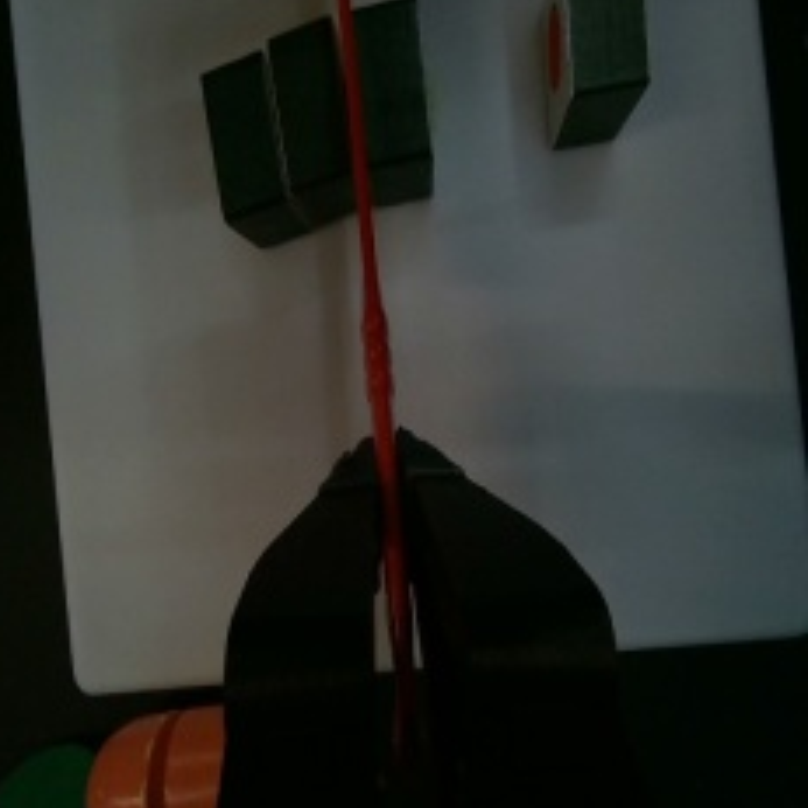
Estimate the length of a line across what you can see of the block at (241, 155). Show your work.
Real span ≈ 2.1 cm
Edges: (214, 162), (281, 145)
Span in pixels = √((281 − 214)² + (162 − 145)²) = 69 px
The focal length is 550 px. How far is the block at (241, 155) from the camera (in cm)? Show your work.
Depth = focal length × real span / span in pixels = 550 × 2.1 / 69 = 16.7 cm
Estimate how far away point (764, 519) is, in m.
0.170
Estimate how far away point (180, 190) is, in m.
0.204
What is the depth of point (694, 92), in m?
0.170
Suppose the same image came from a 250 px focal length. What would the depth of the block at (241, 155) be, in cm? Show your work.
Depth = focal length × real span / span in pixels = 250 × 2.1 / 69 = 7.6 cm
